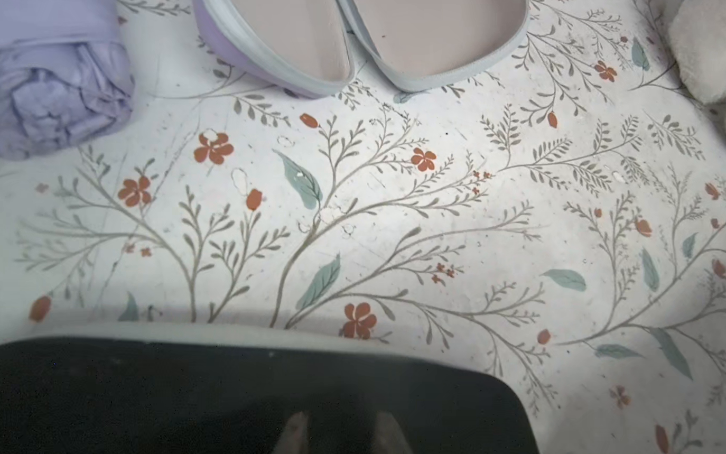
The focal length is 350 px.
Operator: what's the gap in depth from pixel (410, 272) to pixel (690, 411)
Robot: ~24 millimeters
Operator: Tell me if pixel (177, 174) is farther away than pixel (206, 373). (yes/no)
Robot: yes
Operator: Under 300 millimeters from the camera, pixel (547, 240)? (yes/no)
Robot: yes
